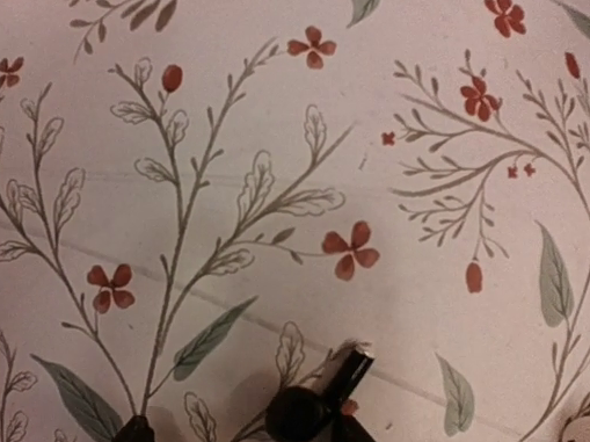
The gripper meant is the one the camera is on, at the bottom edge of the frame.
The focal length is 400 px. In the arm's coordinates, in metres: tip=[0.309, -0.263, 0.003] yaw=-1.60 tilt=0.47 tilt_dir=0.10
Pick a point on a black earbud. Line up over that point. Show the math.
Black earbud: at (299, 412)
Going straight down, the gripper lands at: (243, 429)
Offset right in the picture ≈ 0.015 m
Offset up in the picture ≈ 0.007 m
Picture right, in the arm's axes = (cos(yaw), sin(yaw)) = (cos(-1.60), sin(-1.60)) = (-0.029, -1.000)
Picture up, in the arm's axes = (-sin(yaw), cos(yaw)) = (1.000, -0.029)
Move = offset right × picture right + offset up × picture up = 0.015 × (-0.029, -1.000) + 0.007 × (1.000, -0.029) = (0.007, -0.015) m
Target = tip + move = (0.309, -0.263) + (0.007, -0.015) = (0.316, -0.278) m
Length of the move = √(0.007² + (-0.015)²) = 0.017 m
Lined up already (within 0.02 m)? 0.017 < 0.02, so yes
